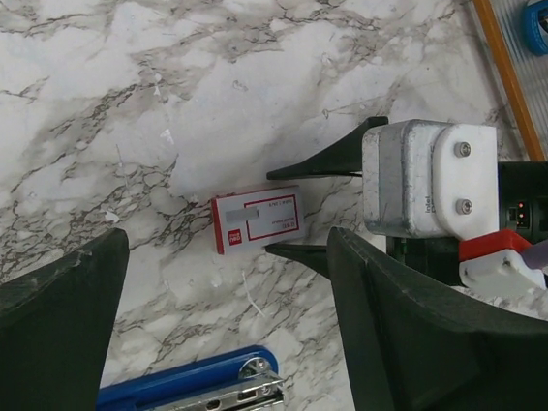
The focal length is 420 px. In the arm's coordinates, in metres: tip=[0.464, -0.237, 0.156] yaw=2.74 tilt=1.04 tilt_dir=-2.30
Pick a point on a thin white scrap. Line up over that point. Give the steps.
Thin white scrap: pixel (253, 304)
Going straight down, the gripper lands at: (134, 228)
Error right in the picture ≈ 0.087 m
Error up in the picture ≈ -0.056 m
Picture right, in the arm's axes = (cos(yaw), sin(yaw)) = (cos(2.74), sin(2.74)) = (-0.920, 0.391)
Picture up, in the arm's axes = (-sin(yaw), cos(yaw)) = (-0.391, -0.920)
Move = error right × picture right + error up × picture up = 0.087 × (-0.920, 0.391) + (-0.056) × (-0.391, -0.920) = (-0.058, 0.086) m
New position = tip + move = (0.464, -0.237) + (-0.058, 0.086) = (0.406, -0.151) m
Distance to move = √((-0.058)² + 0.086²) = 0.104 m
Lined up already (within 0.02 m)? 0.104 ≥ 0.02, so no
